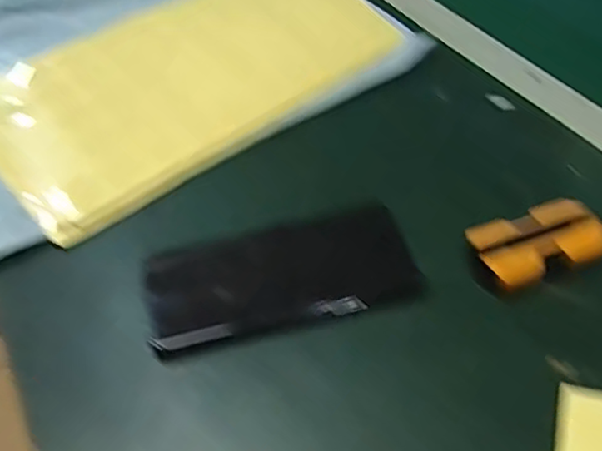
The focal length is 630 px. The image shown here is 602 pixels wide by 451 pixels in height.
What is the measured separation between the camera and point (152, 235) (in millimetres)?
414

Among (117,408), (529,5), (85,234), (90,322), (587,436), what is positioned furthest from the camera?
(529,5)

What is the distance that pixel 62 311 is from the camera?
0.377m

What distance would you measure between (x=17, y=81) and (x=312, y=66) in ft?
0.722

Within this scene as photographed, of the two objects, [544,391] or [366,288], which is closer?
[544,391]

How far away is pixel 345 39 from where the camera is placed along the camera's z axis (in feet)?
1.713

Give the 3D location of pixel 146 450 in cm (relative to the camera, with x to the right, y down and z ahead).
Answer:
(-7.5, 11.0, 31.3)

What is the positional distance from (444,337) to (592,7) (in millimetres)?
674

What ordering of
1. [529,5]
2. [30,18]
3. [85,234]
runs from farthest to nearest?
[529,5]
[30,18]
[85,234]

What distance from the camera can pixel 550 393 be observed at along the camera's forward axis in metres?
0.309

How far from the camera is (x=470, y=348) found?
13.05 inches

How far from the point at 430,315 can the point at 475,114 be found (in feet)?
0.633

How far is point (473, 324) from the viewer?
13.34 inches

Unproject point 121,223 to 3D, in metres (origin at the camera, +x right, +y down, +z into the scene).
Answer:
(-0.118, -0.001, 0.425)

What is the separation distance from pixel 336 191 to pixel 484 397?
0.518 feet

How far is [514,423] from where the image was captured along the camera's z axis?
30.3 centimetres

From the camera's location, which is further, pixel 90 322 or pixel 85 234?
pixel 85 234

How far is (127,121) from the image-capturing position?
46.9 centimetres

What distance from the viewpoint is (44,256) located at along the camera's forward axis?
0.408 metres

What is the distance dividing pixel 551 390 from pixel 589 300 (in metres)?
0.062

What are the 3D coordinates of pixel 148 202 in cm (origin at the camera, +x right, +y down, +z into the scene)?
(-10.3, -1.6, 43.8)

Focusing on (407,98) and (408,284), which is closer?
(408,284)

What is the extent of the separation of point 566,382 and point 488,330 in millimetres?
47
